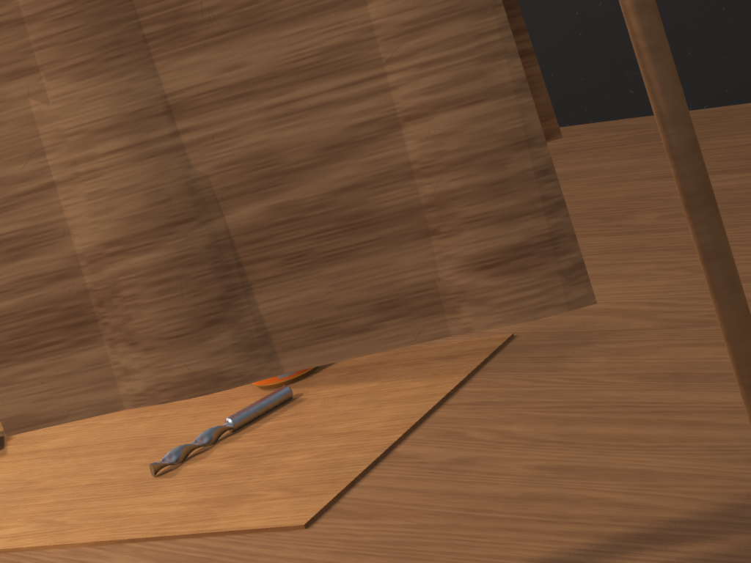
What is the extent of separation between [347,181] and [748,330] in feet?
0.55

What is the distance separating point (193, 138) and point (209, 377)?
0.338 feet

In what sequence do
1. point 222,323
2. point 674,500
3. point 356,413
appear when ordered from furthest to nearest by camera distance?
point 356,413 > point 674,500 > point 222,323

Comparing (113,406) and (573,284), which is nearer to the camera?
(573,284)

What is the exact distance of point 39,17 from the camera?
2.577ft

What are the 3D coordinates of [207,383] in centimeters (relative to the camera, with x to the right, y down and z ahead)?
(-7.1, 4.3, 81.2)

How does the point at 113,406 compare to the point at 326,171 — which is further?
the point at 113,406

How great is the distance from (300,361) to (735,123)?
0.87m

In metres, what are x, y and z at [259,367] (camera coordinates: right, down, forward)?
(-0.049, 0.036, 0.805)

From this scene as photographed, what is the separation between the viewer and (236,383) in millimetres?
809

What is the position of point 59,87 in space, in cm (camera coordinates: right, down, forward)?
(-13.1, -8.0, 79.2)

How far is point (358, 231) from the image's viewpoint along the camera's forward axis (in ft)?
2.53

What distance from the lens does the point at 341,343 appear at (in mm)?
791

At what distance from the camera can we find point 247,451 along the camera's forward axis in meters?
1.19

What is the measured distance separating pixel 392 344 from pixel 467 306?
0.126 ft

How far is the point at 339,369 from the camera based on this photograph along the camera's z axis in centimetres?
128.8

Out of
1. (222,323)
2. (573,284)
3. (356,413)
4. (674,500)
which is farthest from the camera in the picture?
(356,413)

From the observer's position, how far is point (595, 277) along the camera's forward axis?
1302 mm

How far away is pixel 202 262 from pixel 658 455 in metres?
0.29

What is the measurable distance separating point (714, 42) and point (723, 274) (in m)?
0.94

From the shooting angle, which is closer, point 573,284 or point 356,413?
point 573,284

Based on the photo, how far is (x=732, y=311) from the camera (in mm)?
744

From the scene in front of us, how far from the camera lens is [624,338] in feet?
3.80
